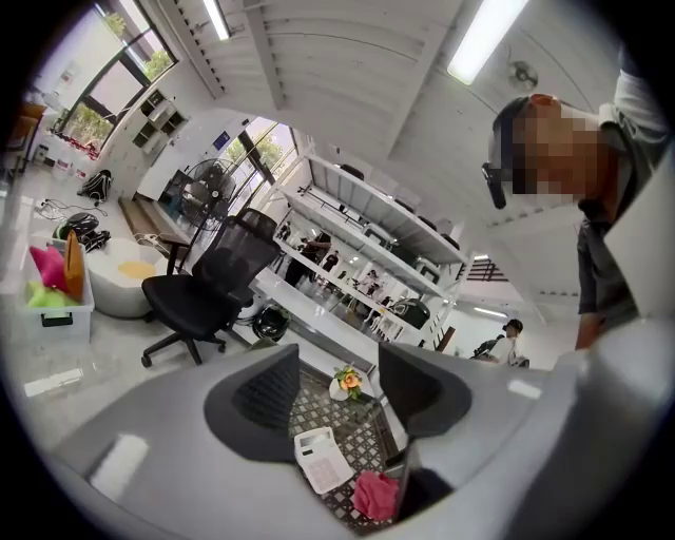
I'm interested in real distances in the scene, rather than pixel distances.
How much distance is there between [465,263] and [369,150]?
188.1cm

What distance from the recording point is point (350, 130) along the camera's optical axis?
181.9 centimetres

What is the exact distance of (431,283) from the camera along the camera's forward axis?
1295mm

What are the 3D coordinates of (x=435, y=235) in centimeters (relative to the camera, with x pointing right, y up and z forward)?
(87.3, 30.1, 132.3)

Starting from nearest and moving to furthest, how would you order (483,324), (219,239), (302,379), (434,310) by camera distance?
1. (302,379)
2. (219,239)
3. (434,310)
4. (483,324)

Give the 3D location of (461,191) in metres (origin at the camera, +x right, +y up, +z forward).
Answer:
(1.673, 1.066, 1.752)

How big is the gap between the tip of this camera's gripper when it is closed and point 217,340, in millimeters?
1392

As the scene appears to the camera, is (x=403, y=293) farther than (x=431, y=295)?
Yes

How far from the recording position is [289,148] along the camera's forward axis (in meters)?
5.646

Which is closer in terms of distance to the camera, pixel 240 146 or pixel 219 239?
pixel 219 239

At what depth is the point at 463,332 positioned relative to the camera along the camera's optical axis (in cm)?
462.2

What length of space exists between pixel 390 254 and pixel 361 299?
0.446 metres

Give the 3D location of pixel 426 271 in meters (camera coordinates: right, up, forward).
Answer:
(0.871, -0.035, 1.488)

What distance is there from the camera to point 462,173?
1.503 metres

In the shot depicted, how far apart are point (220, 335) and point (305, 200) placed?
144.6cm

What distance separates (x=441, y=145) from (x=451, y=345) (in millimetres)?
5483

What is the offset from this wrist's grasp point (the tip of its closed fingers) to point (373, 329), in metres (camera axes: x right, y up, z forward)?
(0.921, -1.664, 4.089)

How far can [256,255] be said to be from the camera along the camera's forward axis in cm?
108.9

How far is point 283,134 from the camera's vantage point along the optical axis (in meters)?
4.761

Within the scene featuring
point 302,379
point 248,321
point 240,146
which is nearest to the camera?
point 302,379

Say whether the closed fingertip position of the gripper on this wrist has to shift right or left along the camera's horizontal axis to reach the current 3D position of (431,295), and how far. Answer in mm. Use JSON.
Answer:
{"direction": "right", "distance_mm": 1059}

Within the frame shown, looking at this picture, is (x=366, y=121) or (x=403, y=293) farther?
(x=403, y=293)

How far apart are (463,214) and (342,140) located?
2072 mm

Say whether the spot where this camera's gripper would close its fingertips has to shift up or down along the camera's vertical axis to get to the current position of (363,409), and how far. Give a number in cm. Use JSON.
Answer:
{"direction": "down", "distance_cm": 53.3}

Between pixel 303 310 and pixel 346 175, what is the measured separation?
1.276 meters

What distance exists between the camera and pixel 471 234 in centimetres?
194.4

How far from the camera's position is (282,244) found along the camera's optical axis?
4.190ft
